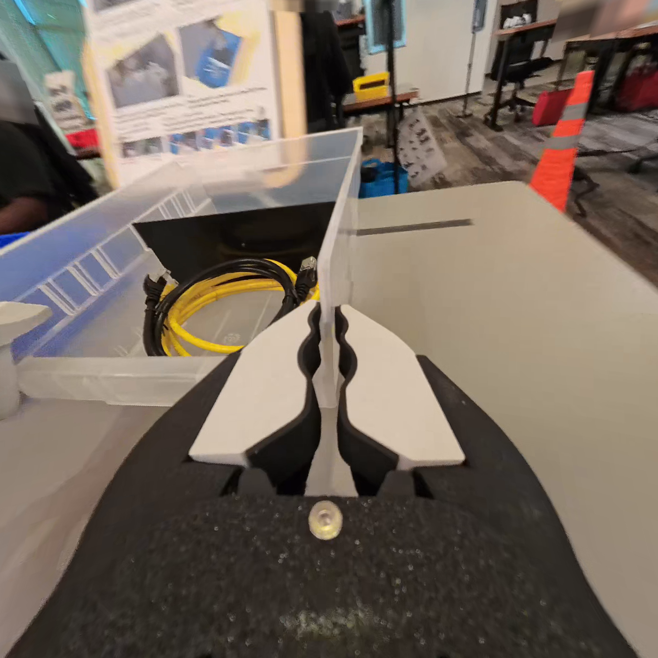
I need the depth offset of the spot at (454, 145) relative to the spot at (544, 479), please. No need to be exact.
Answer:
The spot at (454, 145) sits 299 cm further back.
How far is the spot at (384, 95) from me, looking through this camera? No need to be exact.
Answer:
It's 180 cm away.
Is the separation between the spot at (240, 56) and the camera under 20 cm?
Answer:
no
What's the 3D distance the spot at (240, 56) to the spot at (403, 305)? No need to be exact.
Answer:
Looks like 40 cm.
Tell me how far into the scene the spot at (126, 625) sits, measured from the camera. No need to be exact.
Answer:
Depth: 4 cm.
Give me the depth of the spot at (577, 414). No need to be exact.
Answer:
Somewhere near 22 cm.
